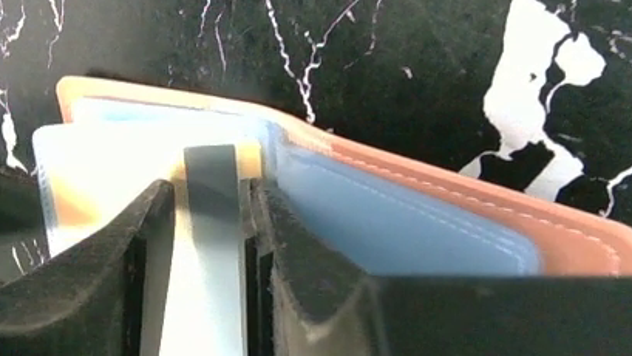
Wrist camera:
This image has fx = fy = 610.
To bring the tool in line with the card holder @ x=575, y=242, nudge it right.
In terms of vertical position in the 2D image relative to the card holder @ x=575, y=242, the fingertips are further up.
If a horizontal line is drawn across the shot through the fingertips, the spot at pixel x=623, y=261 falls below it.
